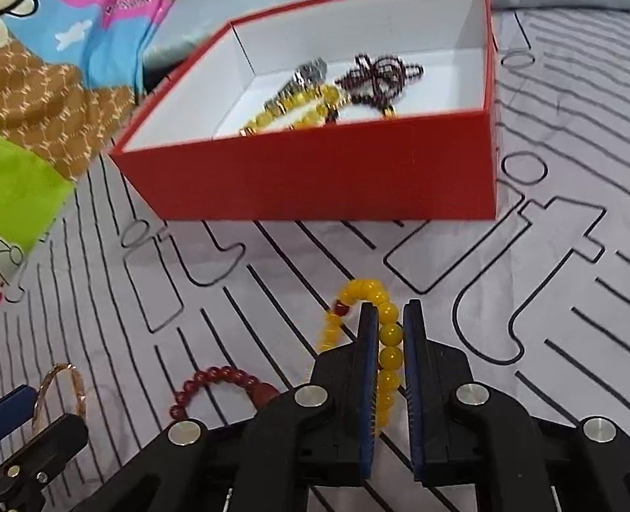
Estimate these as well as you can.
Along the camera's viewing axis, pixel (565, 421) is 124 mm out.
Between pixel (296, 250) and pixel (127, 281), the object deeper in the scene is pixel (127, 281).
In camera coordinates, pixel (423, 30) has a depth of 277 mm.
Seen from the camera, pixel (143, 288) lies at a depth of 249 mm.
